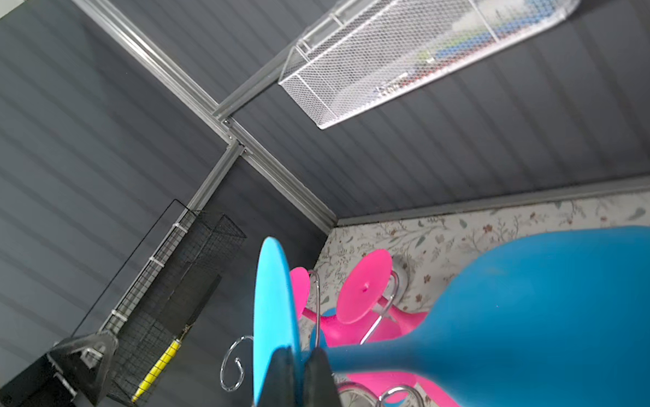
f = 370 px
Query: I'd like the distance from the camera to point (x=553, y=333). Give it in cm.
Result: About 12.4 centimetres.
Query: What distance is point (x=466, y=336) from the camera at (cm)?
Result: Close to 13.4 centimetres.
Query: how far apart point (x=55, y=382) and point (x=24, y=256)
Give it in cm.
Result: Roughly 50.9 centimetres.
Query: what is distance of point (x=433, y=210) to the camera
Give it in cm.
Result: Point (x=433, y=210) sits about 86.9 centimetres away.
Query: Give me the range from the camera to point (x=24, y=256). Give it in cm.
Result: Somewhere near 71.1 centimetres.
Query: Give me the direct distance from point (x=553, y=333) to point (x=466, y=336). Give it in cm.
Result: I get 2.5 centimetres.
